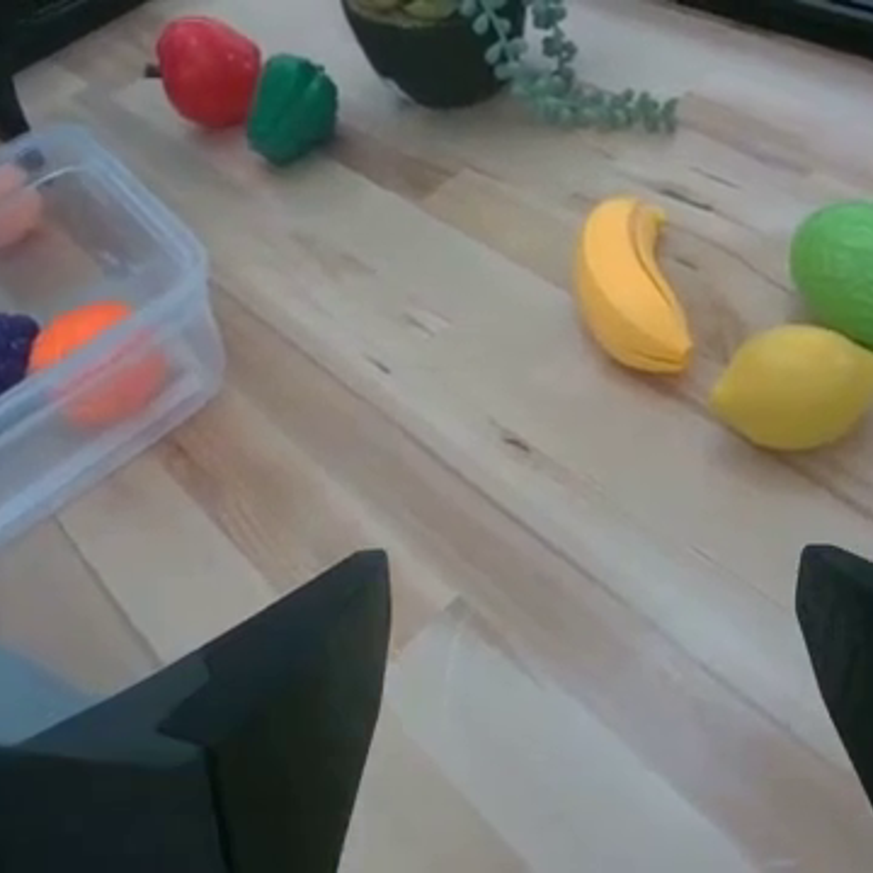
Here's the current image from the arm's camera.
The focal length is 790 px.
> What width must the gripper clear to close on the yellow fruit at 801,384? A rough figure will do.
5 centimetres
